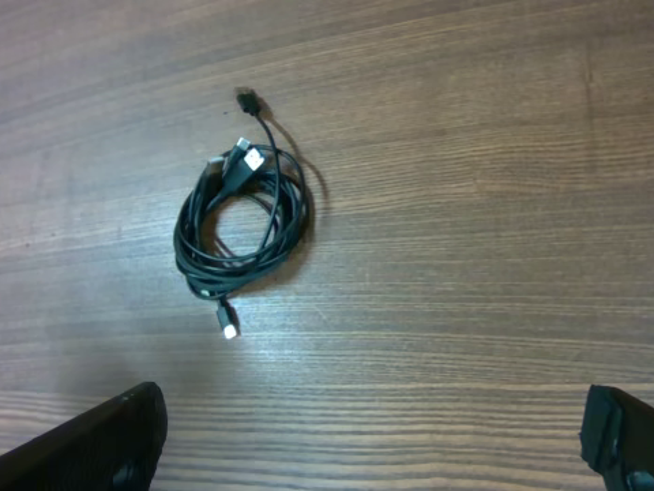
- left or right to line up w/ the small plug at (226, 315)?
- Left.
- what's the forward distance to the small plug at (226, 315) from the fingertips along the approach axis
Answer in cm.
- About 20.3 centimetres.
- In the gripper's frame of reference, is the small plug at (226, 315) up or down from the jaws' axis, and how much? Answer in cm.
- Down: 11.2 centimetres.
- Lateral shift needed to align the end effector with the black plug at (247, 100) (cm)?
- Left: 11.0 centimetres.
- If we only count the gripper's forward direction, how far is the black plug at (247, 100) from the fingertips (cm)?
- About 29.7 centimetres.
